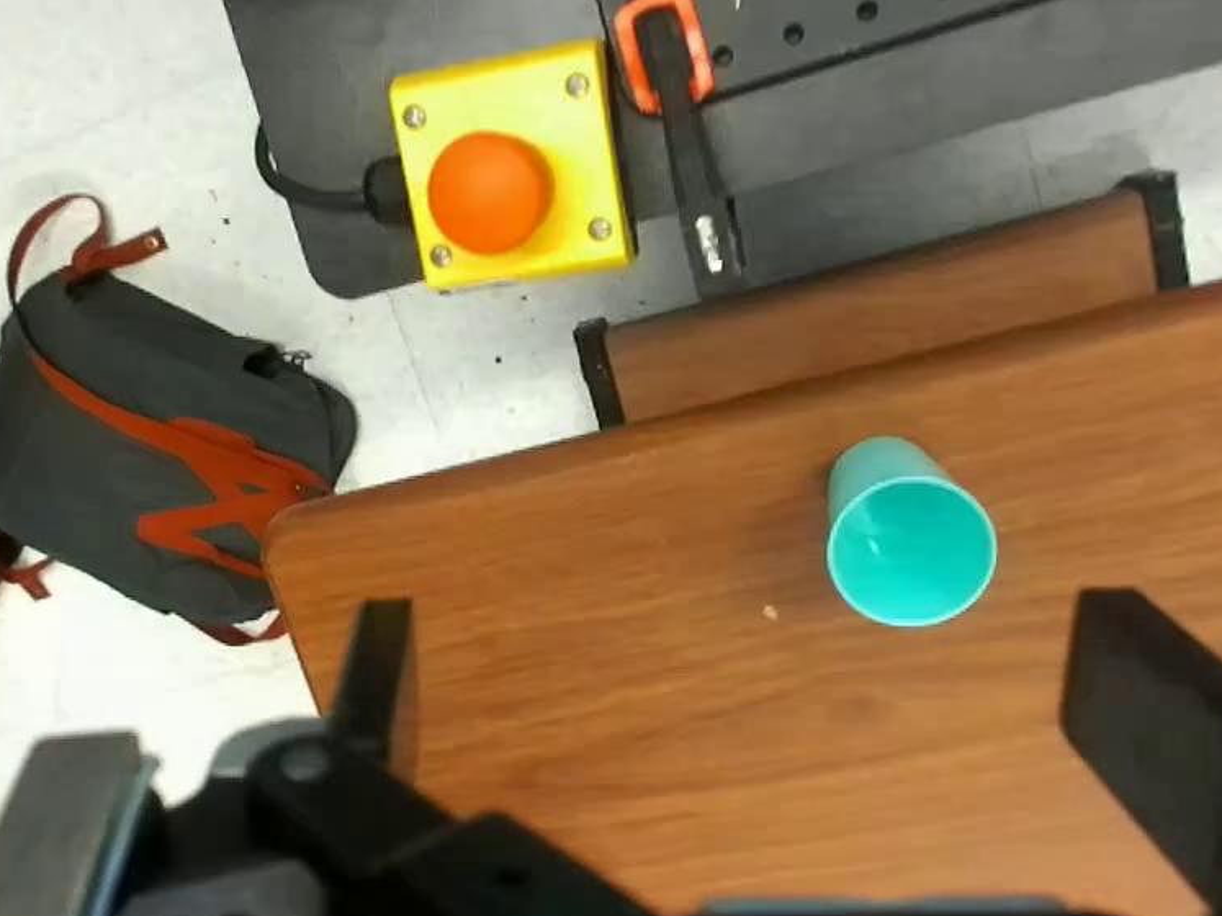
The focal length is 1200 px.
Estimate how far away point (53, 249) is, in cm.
121.9
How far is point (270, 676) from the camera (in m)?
1.379
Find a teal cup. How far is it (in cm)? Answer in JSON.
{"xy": [913, 535], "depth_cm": 37.7}
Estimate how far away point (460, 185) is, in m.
0.380
